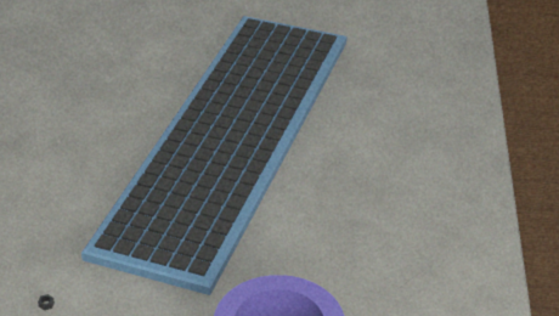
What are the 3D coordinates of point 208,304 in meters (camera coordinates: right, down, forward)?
(-0.064, 0.133, 1.043)

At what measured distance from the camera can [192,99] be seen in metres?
1.258

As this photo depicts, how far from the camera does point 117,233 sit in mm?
1087

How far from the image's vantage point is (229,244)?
1.083 meters

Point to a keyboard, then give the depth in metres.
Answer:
(216, 157), 1.177 metres

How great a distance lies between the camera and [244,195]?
1.133 m

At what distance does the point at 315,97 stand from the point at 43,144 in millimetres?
300

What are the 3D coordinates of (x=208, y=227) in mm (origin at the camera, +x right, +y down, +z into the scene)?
(-68, 66, 1096)

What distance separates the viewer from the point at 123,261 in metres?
1.063

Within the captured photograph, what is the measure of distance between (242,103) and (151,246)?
234 mm

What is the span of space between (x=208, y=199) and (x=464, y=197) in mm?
257

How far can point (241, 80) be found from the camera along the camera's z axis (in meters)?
1.285

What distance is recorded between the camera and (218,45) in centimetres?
136.3

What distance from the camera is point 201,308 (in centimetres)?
103.9
